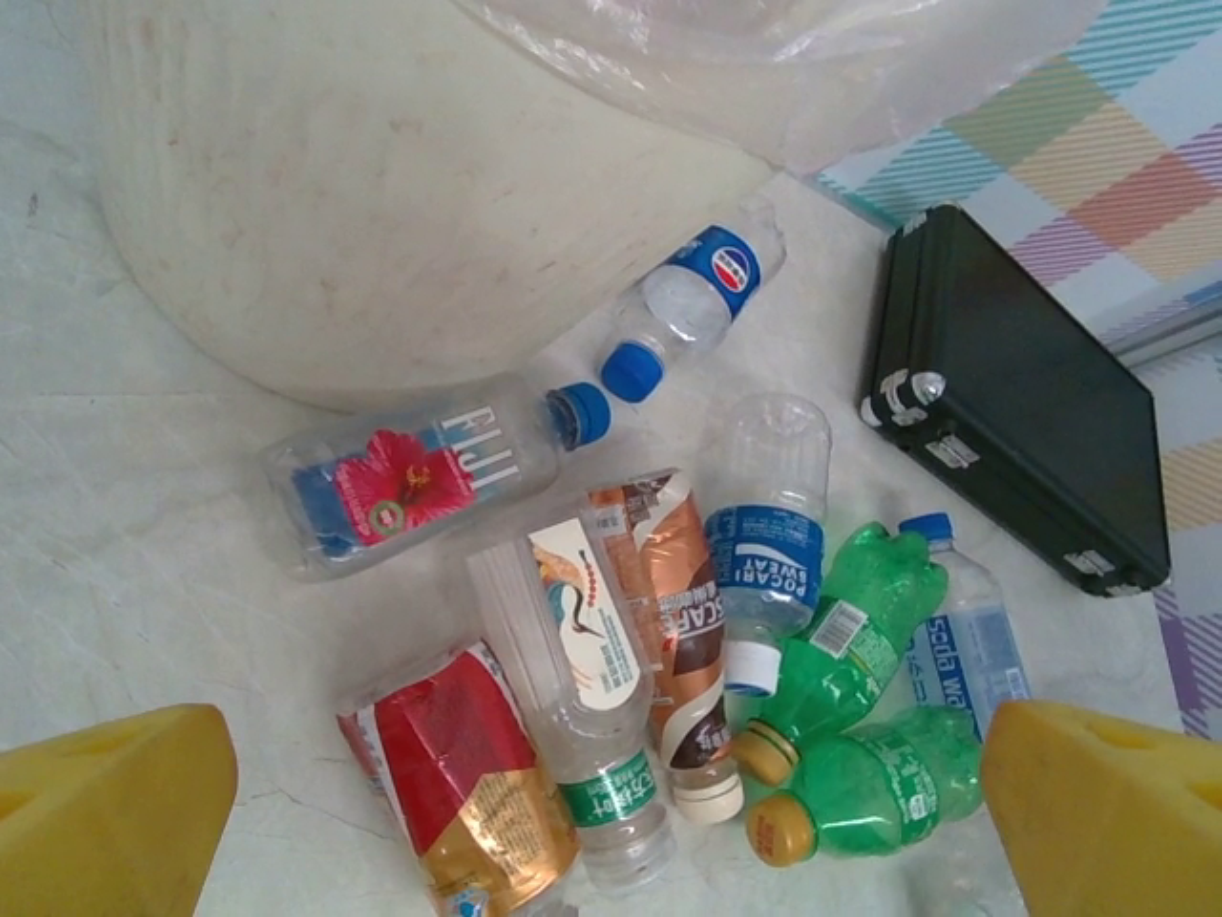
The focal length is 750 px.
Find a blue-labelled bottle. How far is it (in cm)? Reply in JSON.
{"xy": [367, 486], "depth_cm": 28.1}
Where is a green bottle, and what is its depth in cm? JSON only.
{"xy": [871, 791], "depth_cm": 36.2}
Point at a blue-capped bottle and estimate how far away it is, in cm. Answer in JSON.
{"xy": [676, 314], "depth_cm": 41.1}
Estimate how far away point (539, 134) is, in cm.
16.9
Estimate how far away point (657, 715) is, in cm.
34.7
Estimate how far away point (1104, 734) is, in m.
0.079
